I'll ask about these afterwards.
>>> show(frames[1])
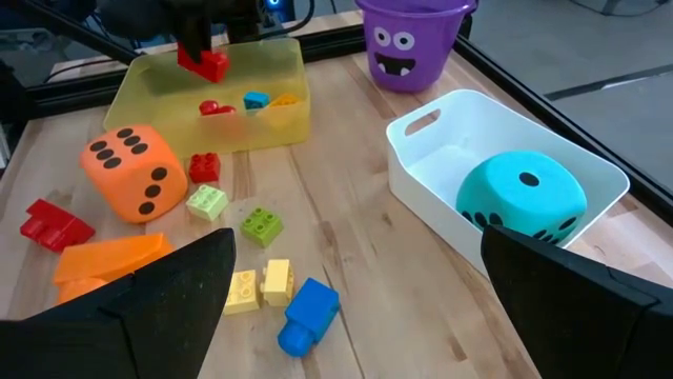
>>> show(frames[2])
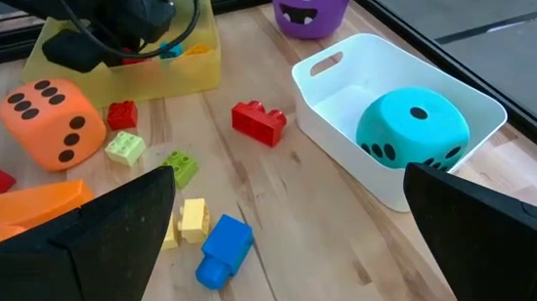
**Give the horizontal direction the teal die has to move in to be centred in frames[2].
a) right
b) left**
b

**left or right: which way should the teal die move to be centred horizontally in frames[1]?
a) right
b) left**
b

